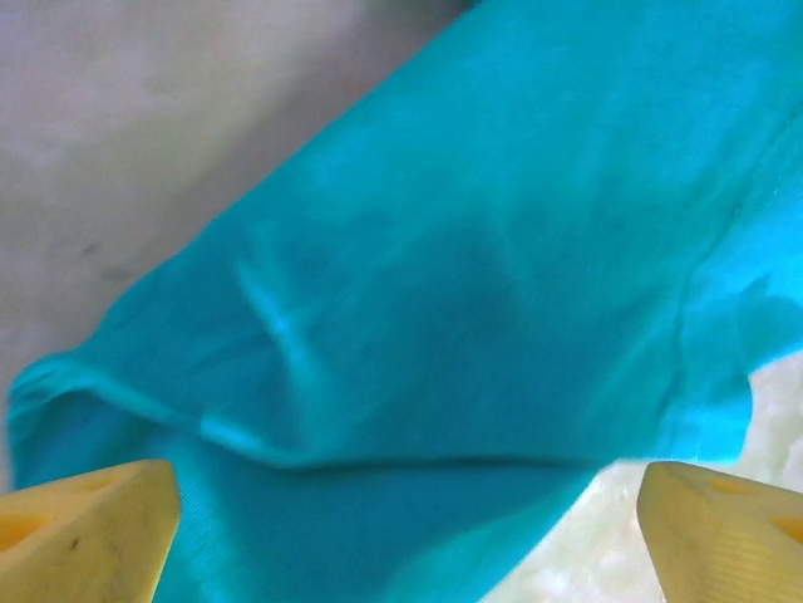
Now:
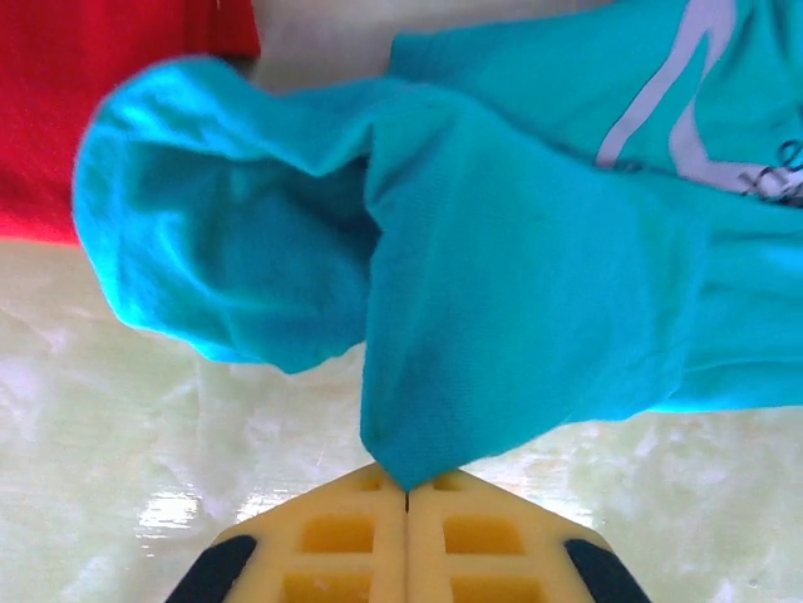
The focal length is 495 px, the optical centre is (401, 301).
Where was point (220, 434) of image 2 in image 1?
out of view
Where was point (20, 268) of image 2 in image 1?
out of view
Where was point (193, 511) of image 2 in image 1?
out of view
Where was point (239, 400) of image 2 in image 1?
out of view
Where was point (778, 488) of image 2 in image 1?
out of view
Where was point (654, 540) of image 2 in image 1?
out of view
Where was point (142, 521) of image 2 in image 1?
out of view
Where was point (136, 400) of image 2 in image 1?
out of view
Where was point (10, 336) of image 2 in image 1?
out of view
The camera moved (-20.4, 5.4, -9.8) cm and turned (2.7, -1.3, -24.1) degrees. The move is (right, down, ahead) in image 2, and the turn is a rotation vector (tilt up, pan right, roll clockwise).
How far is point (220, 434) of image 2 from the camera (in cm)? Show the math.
In image 1: out of view, so can't triangulate
Estimated depth ≈ 18.2 cm
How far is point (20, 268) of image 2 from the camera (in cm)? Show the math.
In image 1: out of view, so can't triangulate
Estimated depth ≈ 16.7 cm
